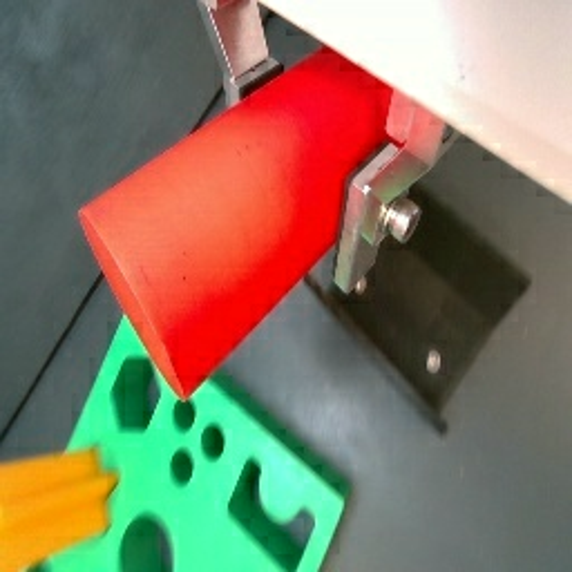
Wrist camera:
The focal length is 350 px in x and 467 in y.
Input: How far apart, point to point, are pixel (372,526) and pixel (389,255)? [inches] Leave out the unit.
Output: 6.7
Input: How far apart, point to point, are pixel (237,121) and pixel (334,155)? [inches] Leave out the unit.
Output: 1.3
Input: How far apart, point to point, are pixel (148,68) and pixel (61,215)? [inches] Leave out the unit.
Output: 5.8
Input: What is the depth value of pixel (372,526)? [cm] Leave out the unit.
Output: 28.2
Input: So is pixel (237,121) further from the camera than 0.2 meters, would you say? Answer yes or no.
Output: no
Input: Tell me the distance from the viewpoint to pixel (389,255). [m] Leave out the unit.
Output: 0.305
